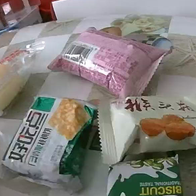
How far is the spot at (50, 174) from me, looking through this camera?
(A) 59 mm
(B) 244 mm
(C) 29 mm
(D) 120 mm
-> (D) 120 mm
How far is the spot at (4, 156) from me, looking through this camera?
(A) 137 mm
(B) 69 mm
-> (A) 137 mm
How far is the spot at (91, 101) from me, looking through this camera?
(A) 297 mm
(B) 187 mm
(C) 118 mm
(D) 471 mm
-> (B) 187 mm
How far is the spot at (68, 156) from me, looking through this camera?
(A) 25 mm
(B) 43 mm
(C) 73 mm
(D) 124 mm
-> (D) 124 mm
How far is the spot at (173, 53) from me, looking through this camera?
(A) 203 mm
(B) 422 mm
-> (A) 203 mm
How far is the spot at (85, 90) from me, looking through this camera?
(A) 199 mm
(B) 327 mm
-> (A) 199 mm
